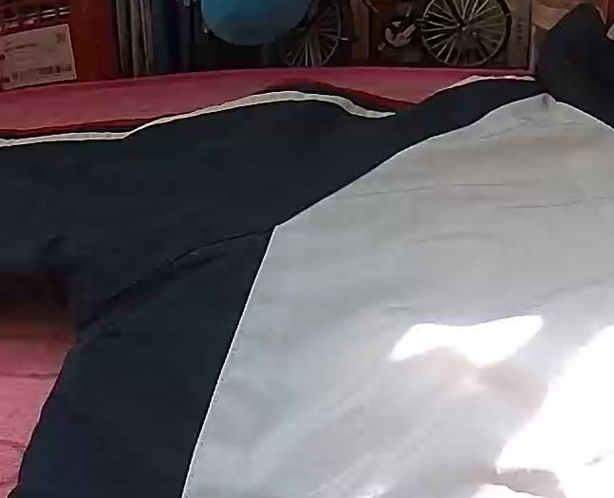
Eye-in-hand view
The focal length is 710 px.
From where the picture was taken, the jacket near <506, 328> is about 7.4 in away.
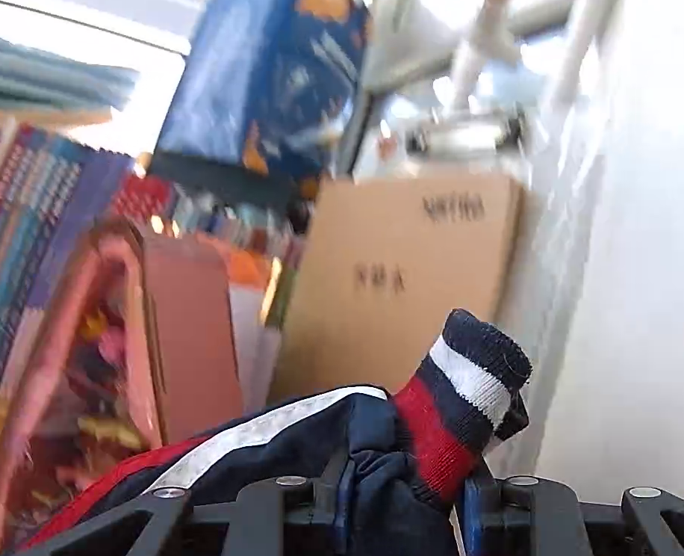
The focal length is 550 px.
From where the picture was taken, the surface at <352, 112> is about 25.6 in away.
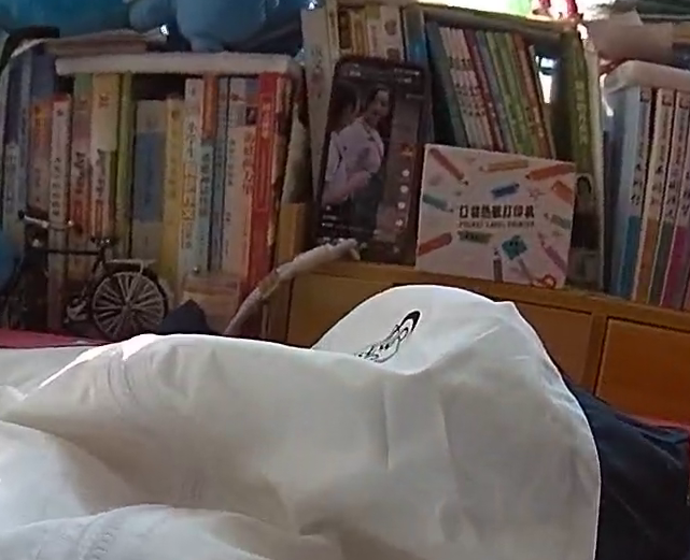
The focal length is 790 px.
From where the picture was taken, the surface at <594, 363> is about 23.4 in away.
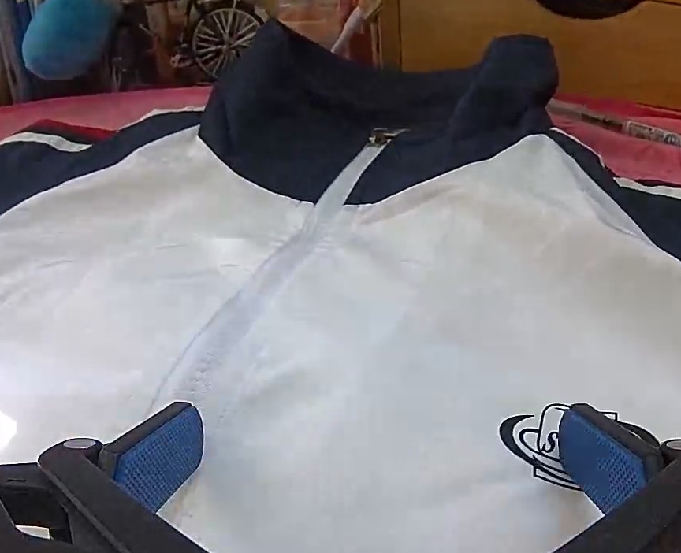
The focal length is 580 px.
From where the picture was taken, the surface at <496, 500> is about 5.3 in away.
